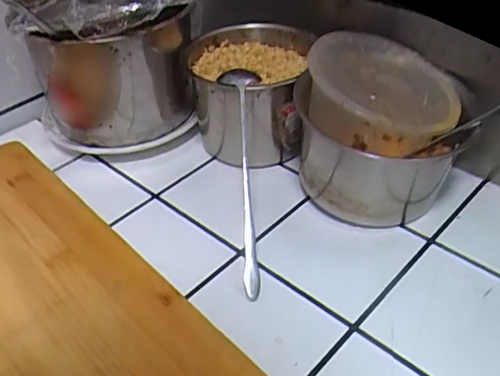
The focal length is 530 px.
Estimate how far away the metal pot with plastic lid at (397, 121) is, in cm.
41.6
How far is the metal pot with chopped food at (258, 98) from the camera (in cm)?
48.6
